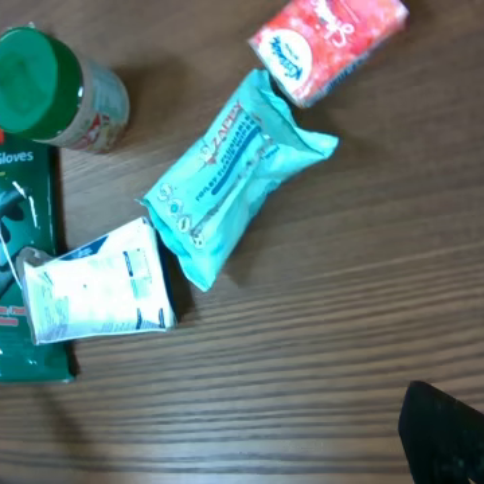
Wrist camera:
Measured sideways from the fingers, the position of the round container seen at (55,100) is 8.2 centimeters left.
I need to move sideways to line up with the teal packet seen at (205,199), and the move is 0.8 centimeters right.
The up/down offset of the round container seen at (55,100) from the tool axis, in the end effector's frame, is 3.9 centimeters up.
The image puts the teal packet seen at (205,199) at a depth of 27.4 centimeters.
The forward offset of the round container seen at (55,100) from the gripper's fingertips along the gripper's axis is 20.0 centimeters.
